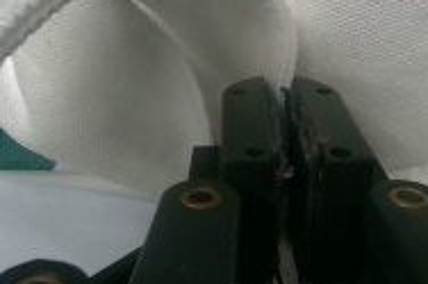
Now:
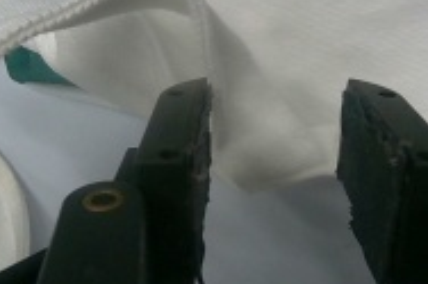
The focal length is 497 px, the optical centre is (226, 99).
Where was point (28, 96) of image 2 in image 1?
out of view
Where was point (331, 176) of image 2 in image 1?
out of view
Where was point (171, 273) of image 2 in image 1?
on the gripper
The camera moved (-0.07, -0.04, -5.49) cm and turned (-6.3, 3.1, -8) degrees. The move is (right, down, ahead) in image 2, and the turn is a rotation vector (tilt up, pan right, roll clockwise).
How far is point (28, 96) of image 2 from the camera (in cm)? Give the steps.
Same point in image 1: out of view, so can't triangulate
Estimated depth ≈ 19.5 cm
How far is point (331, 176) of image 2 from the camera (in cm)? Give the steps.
Same point in image 1: out of view, so can't triangulate
Estimated depth ≈ 17.3 cm
